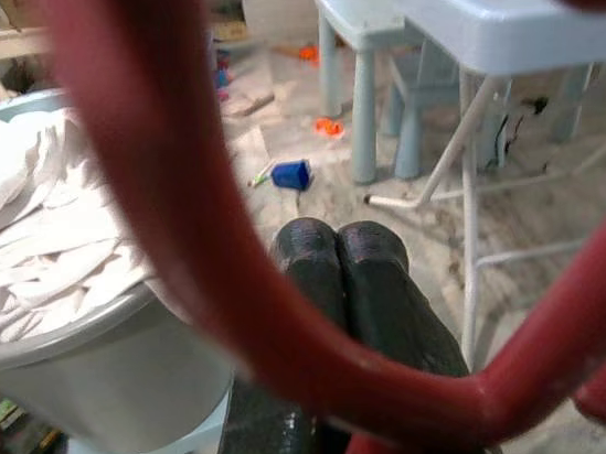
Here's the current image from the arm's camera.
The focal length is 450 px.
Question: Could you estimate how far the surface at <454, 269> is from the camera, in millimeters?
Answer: About 1115 mm from the camera.

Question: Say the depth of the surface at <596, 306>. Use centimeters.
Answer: The surface at <596, 306> sits about 6.0 cm away.

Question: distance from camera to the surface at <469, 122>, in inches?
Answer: Looks like 29.2 in.

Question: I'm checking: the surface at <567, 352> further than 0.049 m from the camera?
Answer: yes

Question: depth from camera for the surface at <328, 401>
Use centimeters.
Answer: About 6.4 cm.

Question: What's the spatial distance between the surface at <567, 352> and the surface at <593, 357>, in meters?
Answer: Around 0.003 m.

